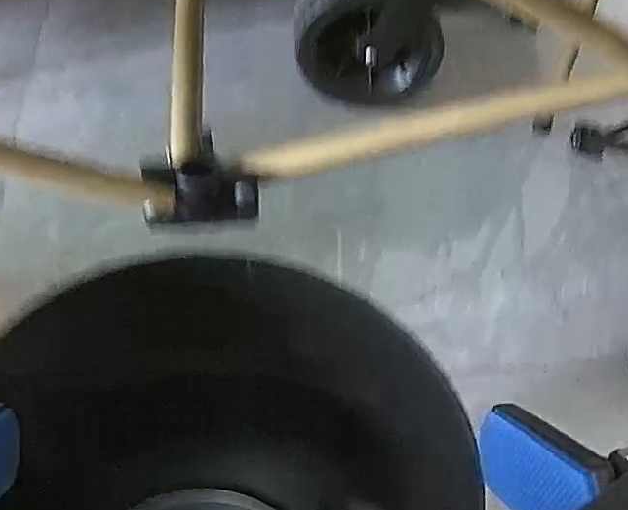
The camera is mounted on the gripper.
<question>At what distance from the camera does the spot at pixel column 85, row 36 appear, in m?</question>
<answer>0.886 m.</answer>
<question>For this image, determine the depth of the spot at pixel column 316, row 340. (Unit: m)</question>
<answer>0.357 m.</answer>
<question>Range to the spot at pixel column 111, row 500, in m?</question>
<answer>0.481 m.</answer>
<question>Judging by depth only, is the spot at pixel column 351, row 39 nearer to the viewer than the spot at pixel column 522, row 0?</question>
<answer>No.</answer>
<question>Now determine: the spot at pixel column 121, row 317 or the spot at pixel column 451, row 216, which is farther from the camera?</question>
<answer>The spot at pixel column 451, row 216.</answer>
